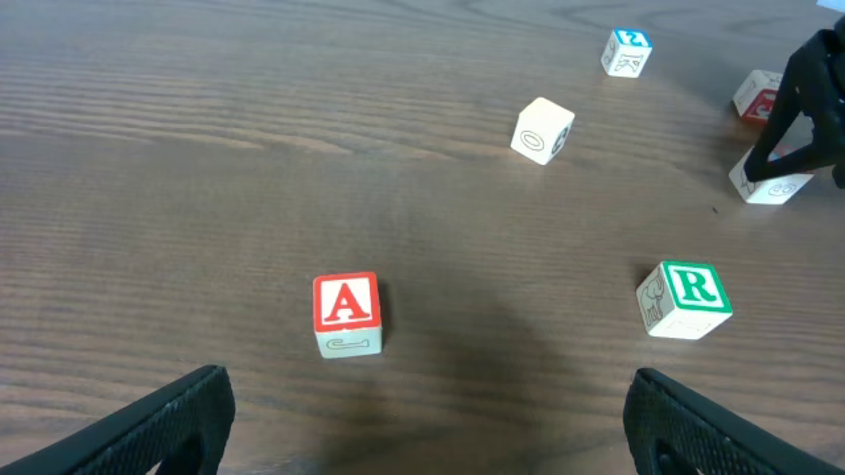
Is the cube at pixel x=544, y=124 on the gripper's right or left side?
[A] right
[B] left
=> A
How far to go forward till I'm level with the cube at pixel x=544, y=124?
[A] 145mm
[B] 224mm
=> B
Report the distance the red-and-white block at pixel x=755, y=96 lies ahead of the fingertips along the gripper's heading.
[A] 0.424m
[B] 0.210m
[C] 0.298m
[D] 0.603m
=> C
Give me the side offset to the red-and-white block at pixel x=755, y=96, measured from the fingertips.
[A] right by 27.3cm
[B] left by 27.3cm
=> A
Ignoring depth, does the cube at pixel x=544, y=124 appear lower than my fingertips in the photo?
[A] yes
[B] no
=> B
